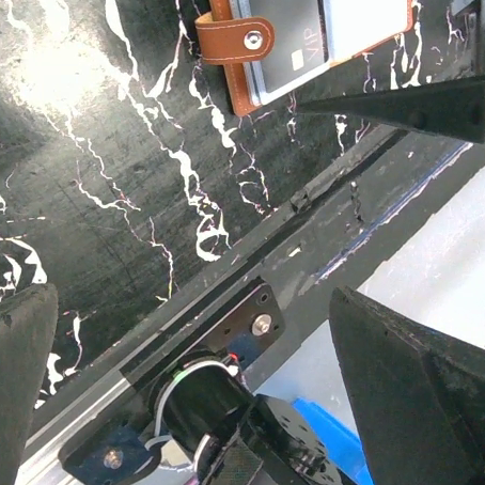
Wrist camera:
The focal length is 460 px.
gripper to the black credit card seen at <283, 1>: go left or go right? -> right
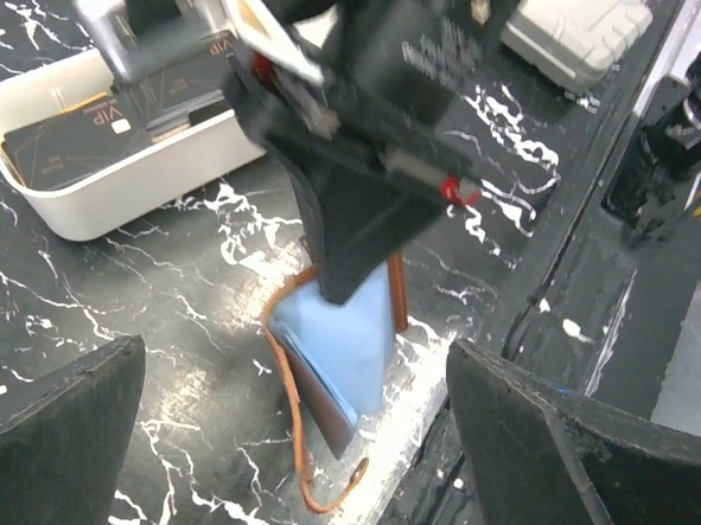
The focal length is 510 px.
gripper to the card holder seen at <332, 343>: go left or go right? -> right
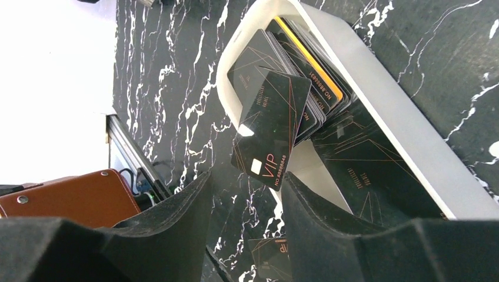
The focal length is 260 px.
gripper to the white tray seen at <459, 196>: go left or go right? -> right
